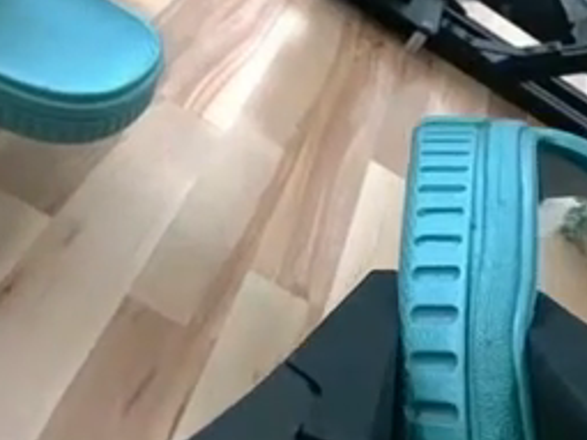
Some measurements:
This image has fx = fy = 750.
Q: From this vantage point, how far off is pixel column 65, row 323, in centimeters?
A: Roughly 32.4cm from the viewpoint.
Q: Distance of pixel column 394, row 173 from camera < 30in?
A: yes
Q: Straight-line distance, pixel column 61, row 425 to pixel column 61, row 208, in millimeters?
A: Estimated: 105mm.
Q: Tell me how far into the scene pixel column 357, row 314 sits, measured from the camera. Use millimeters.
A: Pixel column 357, row 314 sits about 89mm away.
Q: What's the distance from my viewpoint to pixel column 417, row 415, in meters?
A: 0.085m.
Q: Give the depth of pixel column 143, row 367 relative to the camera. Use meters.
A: Pixel column 143, row 367 sits about 0.327m away.
